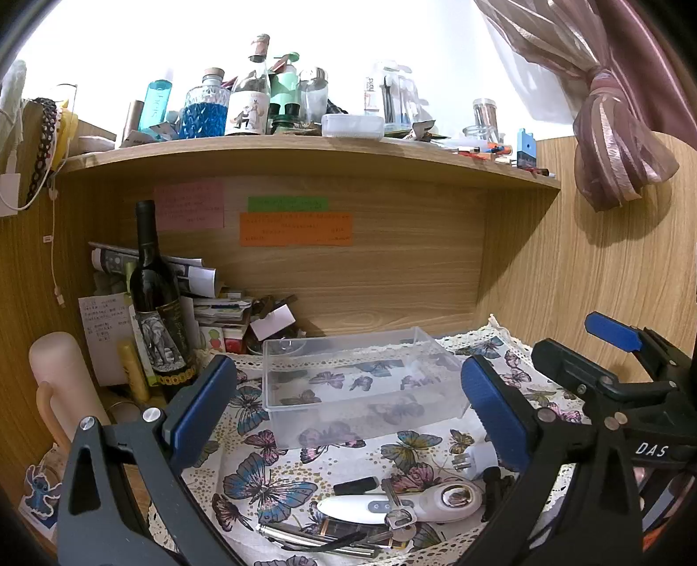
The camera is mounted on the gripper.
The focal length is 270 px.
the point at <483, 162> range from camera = 296 millimeters.
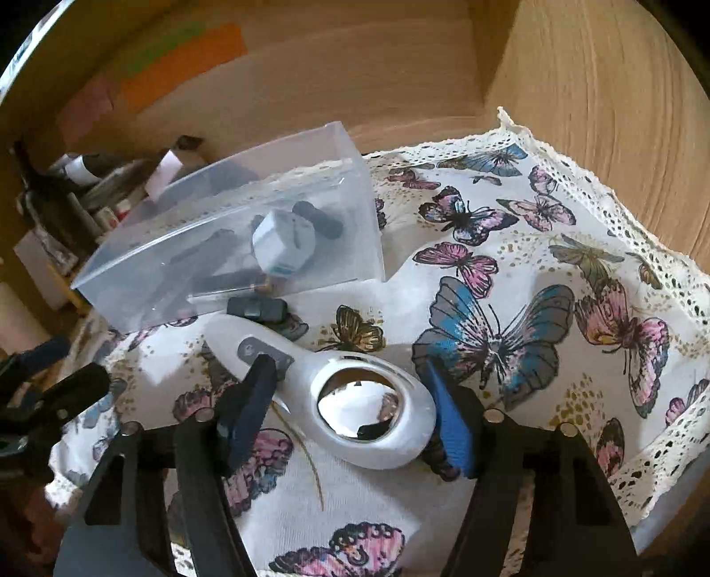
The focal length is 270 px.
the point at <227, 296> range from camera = 180 millimeters.
